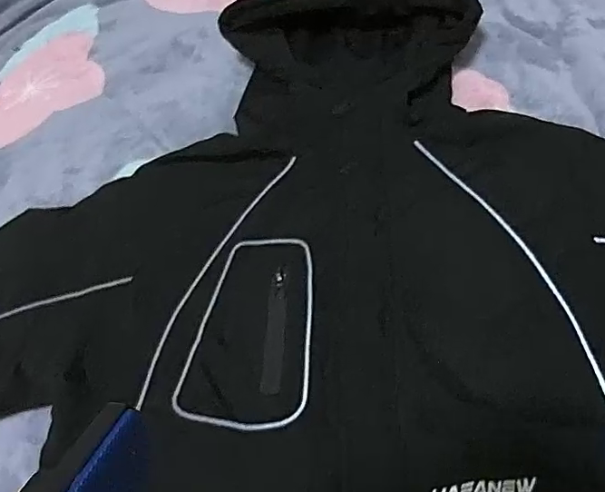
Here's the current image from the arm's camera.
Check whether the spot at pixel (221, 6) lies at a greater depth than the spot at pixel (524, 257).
Yes.
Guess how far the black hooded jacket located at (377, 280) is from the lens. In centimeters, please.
42.9 cm.
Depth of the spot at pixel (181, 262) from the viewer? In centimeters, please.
47.5 cm.
